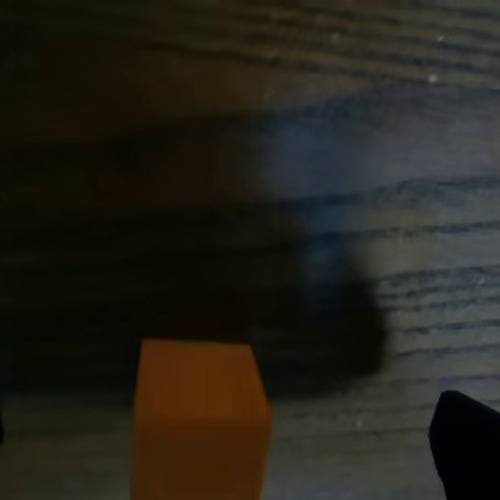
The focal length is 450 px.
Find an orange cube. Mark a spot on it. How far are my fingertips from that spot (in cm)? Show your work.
Where the fingertips would meet: at (210, 417), depth ≈ 9.6 cm
Orange cube: at (202, 418), depth ≈ 8.1 cm
Forward = object depth - fingertip depth = 8.1 - 9.6 = -1.5 cm
Right of the fingertips ≈ -0.2 cm
Down from the fingertips ≈ -0.5 cm
Total distance = √(forward² + right² + down²) = √((-1.5)² + (-0.2)² + (-0.5)²) = 1.6 cm
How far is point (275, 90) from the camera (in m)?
0.087
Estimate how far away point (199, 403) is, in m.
0.085
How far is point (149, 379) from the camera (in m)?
0.091
